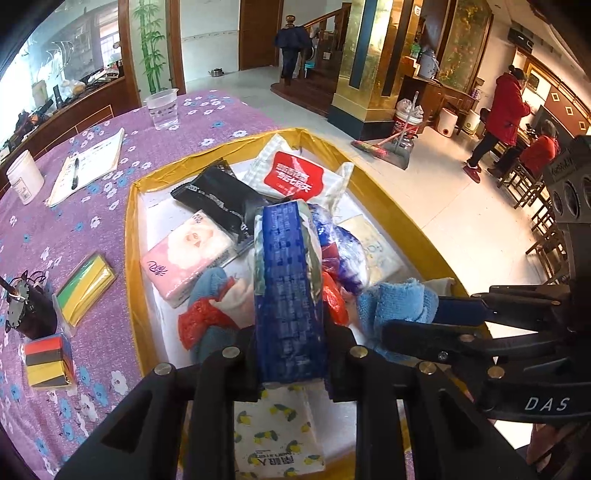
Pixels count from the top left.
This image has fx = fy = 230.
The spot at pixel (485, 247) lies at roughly fifty-one inches from the camera.
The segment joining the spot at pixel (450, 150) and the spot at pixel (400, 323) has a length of one hundred twenty-one inches.
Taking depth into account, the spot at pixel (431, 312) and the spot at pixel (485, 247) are seventy-one inches apart.
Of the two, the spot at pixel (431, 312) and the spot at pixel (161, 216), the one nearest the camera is the spot at pixel (431, 312).
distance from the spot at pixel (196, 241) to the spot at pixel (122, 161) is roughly twelve inches
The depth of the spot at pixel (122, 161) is twelve inches.
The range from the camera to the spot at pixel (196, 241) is seven inches.
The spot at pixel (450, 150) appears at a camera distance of eighty-five inches.
